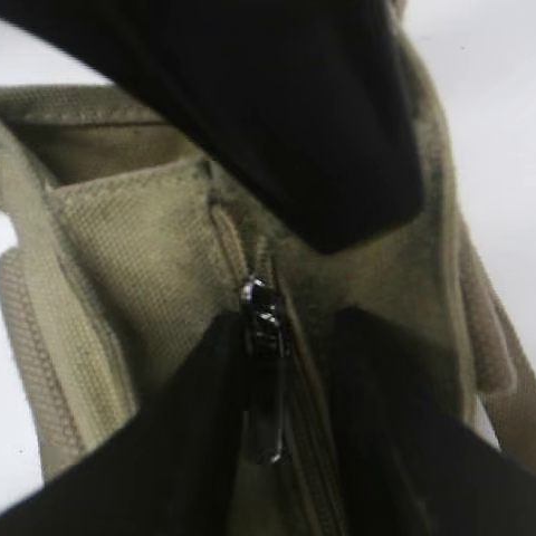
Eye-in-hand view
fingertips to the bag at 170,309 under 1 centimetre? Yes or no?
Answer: No
